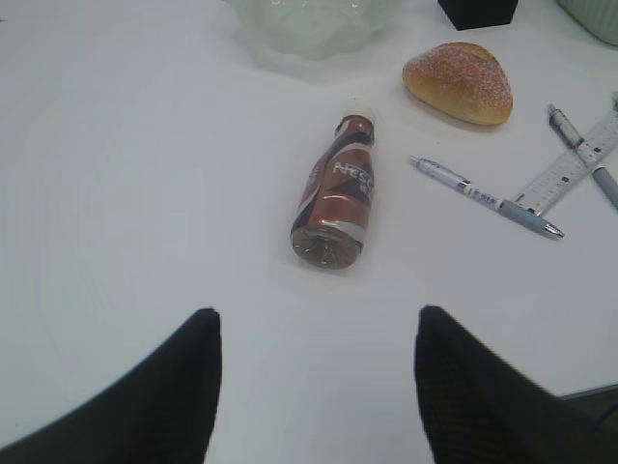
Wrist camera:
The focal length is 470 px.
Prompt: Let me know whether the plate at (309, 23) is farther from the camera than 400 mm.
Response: Yep

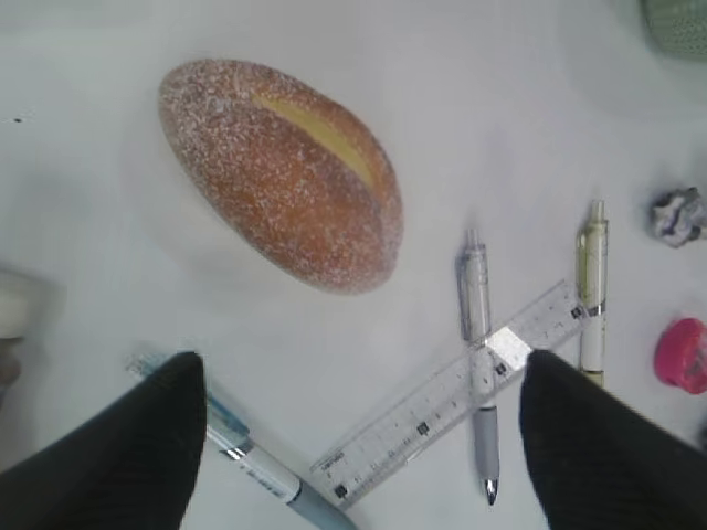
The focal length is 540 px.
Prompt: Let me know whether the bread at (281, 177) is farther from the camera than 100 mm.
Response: Yep

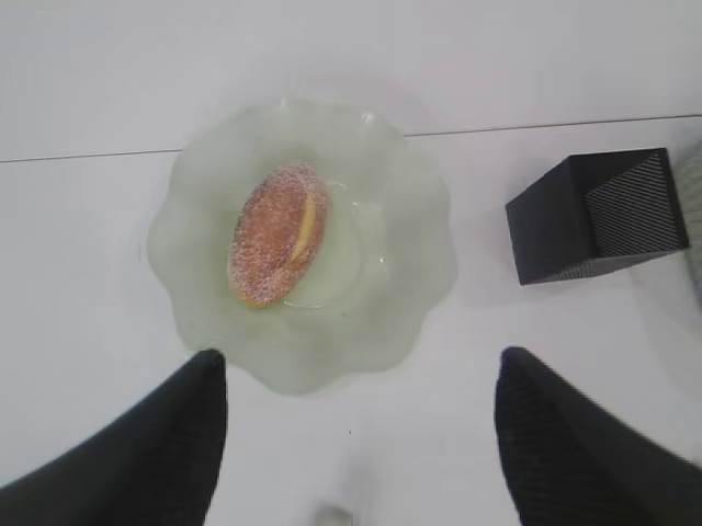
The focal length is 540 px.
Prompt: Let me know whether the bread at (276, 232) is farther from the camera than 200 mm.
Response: Yep

